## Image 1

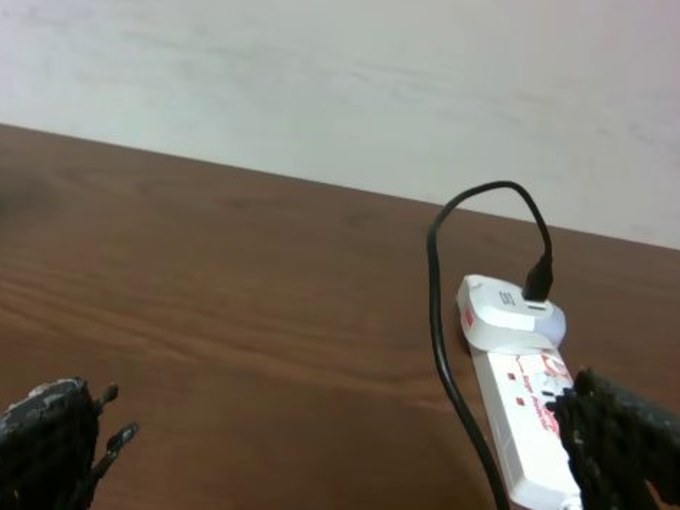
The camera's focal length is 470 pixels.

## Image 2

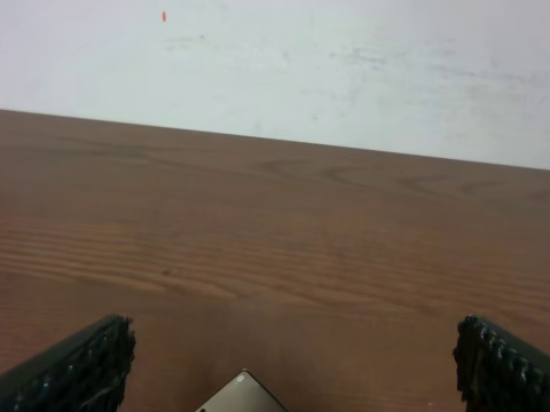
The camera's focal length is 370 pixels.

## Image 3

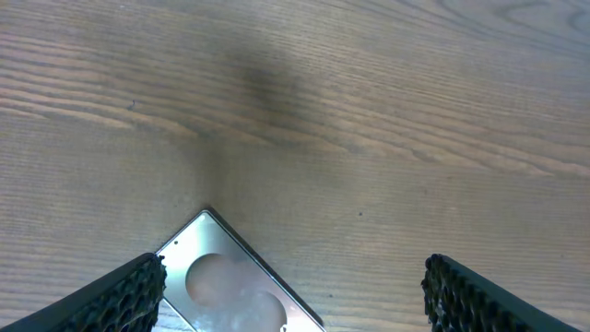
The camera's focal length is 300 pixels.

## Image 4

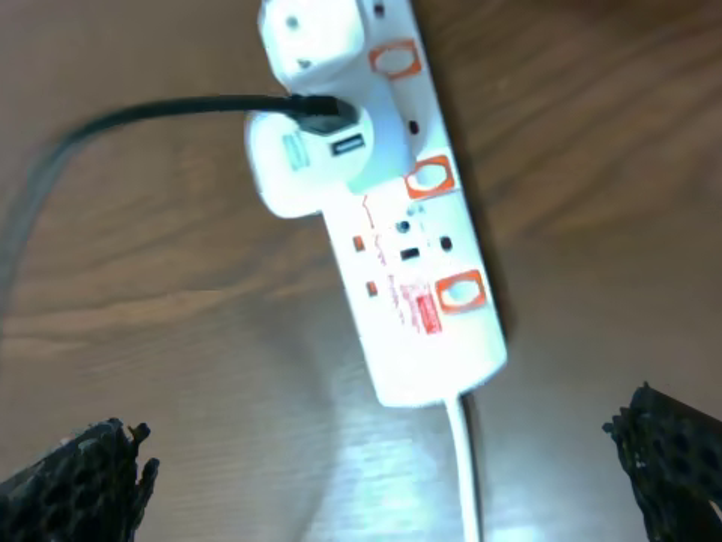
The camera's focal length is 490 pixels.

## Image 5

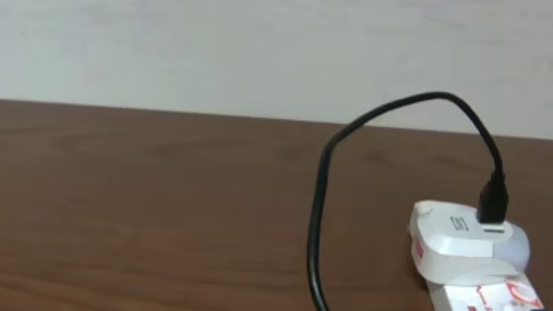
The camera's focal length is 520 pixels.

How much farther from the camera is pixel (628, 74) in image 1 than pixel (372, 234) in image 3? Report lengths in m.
0.221m.

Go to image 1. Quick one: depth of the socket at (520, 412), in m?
0.302m.

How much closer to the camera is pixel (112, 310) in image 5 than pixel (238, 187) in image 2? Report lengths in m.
0.144m.

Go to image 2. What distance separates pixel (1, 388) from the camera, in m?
0.063m.

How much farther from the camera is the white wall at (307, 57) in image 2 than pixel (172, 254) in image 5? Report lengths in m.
0.152m.

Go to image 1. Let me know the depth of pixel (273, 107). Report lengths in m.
0.579m.

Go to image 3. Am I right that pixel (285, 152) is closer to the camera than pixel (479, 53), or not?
Yes.

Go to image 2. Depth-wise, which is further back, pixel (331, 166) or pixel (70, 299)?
Pixel (331, 166).

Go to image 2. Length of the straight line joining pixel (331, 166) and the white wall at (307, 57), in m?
0.164m.

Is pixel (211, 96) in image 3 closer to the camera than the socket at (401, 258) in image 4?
No.

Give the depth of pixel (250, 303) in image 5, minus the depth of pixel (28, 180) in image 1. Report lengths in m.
-0.138m.

